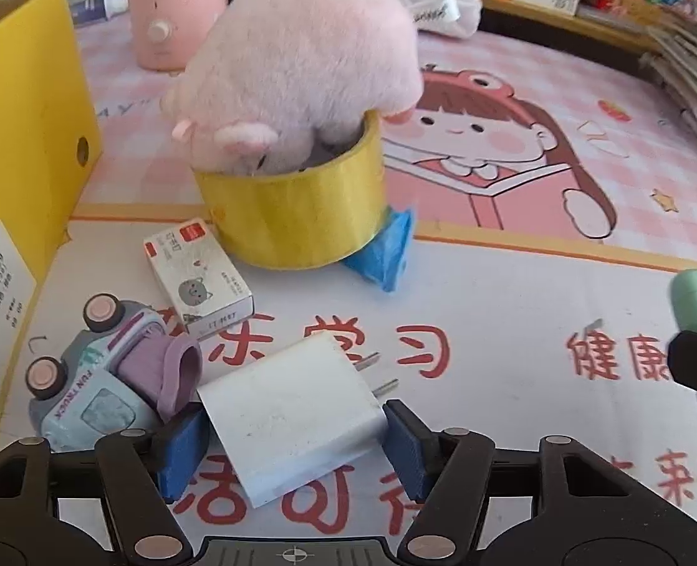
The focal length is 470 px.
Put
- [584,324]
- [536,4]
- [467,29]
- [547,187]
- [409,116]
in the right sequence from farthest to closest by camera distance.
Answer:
[536,4] > [467,29] > [409,116] > [547,187] > [584,324]

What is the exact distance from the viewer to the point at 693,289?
0.439 ft

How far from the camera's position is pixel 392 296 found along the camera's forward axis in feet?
0.678

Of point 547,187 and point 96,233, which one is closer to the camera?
point 96,233

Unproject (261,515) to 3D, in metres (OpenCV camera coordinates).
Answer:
(-0.028, 0.079, 0.141)

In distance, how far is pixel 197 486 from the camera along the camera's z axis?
0.473 feet

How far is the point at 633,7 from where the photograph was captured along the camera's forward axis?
492mm

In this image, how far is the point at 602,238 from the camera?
0.251 m

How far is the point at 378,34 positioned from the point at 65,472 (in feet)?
0.552

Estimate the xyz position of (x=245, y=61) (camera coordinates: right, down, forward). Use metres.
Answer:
(-0.034, -0.078, 0.148)

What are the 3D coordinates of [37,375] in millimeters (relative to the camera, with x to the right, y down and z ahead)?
(-95, 28, 118)

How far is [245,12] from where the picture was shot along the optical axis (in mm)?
150

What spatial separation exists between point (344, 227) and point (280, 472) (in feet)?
0.320

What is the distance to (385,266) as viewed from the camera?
19.9 cm

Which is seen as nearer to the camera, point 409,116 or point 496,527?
point 496,527

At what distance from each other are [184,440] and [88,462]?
0.029m

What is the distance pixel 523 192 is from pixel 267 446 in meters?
0.216

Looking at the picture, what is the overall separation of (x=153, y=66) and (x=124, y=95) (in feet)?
0.146

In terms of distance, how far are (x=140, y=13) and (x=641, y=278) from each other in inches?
15.69

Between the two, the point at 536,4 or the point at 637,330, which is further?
the point at 536,4

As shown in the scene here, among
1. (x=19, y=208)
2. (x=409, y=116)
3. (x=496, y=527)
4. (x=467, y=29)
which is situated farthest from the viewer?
(x=467, y=29)

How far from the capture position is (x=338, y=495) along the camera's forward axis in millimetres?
149

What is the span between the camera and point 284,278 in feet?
0.681
